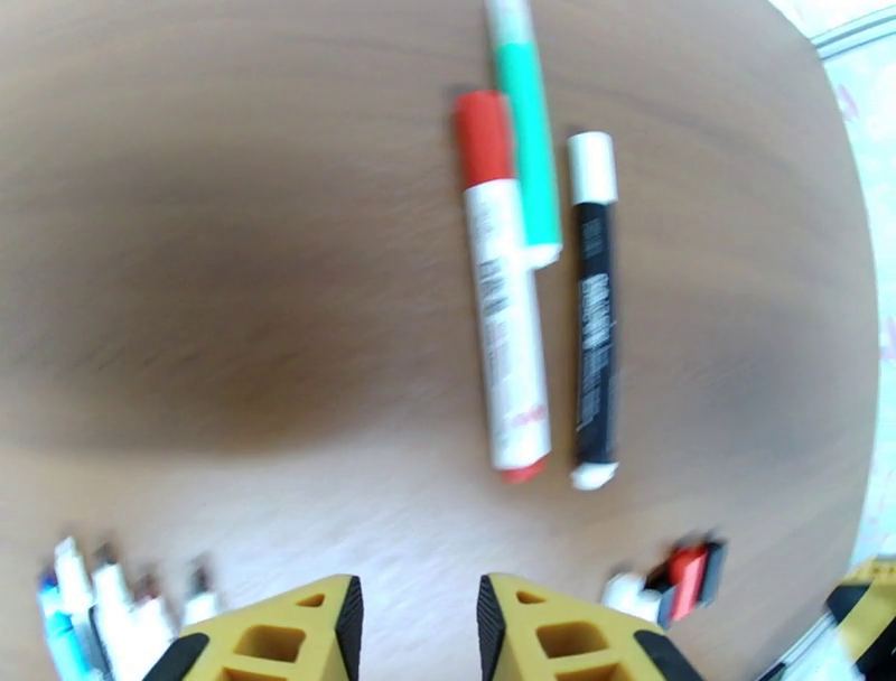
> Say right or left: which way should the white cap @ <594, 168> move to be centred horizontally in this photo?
left
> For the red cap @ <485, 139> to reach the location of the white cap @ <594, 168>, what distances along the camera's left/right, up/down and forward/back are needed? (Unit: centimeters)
right 4.7cm, down 0.2cm, forward 1.6cm
